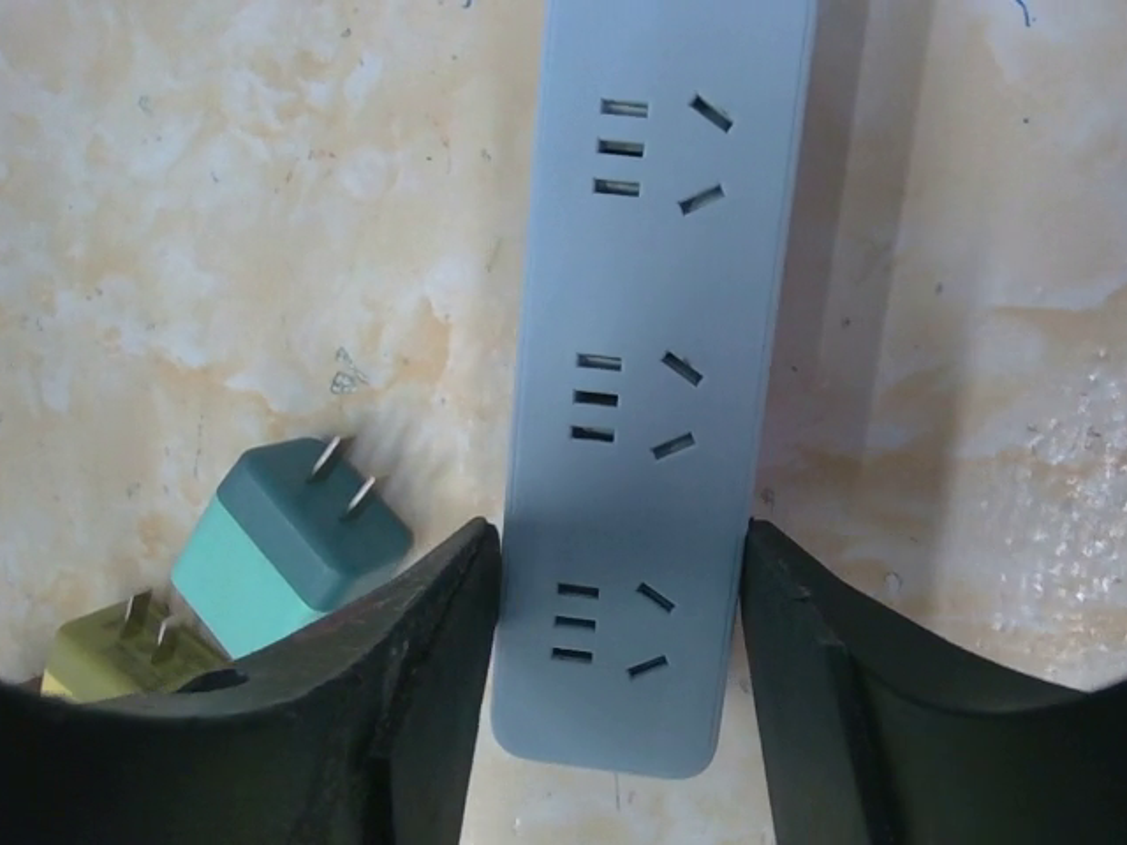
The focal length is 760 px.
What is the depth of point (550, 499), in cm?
13.2
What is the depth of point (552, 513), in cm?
13.2
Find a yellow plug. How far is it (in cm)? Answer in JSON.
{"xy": [127, 650], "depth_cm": 20.6}
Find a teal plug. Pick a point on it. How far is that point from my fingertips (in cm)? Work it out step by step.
Where the fingertips would meet: pixel (622, 533), depth ≈ 14.9 cm
Teal plug: pixel (298, 544), depth ≈ 16.8 cm
Ahead = object depth − fingertip depth = 16.8 − 14.9 = 1.9 cm
Right of the fingertips ≈ -7.2 cm
Down from the fingertips ≈ 0.5 cm
Distance = √(ahead² + right² + down²) = √(1.9² + (-7.2)² + 0.5²) = 7.5 cm
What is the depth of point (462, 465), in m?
0.184
